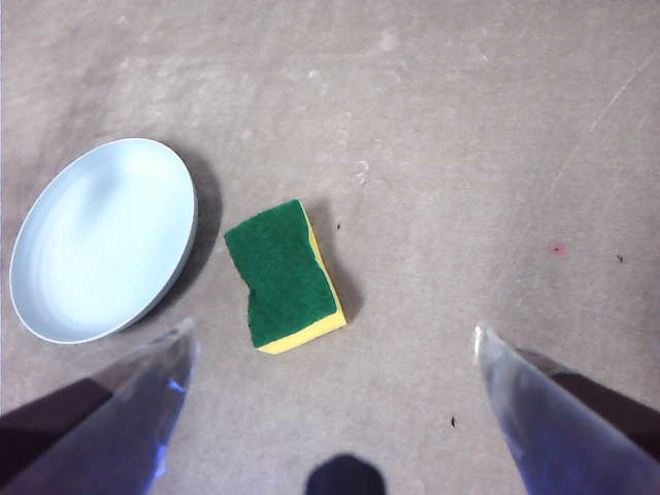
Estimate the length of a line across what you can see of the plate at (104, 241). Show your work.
Physical size ≈ 19.3 cm
Edge pixels: (34, 332), (174, 152)
Size in pixels = √((174 - 34)² + (332 - 152)²) = 228 px
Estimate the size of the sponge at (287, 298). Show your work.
Physical size ≈ 10.4 cm
Edge pixels: (256, 215), (304, 343)
Size in pixels = √((304 - 256)² + (343 - 215)²) = 137 px
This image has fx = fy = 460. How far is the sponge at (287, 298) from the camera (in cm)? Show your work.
Depth = focal length · physical size / size in pixels = 460 · 10.4 / 137 = 34.9 cm
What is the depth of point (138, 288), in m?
0.409
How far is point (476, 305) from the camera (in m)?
0.318
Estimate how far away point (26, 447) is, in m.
0.068
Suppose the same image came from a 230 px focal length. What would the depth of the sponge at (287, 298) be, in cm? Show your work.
Depth = focal length · physical size / size in pixels = 230 · 10.4 / 137 = 17.5 cm
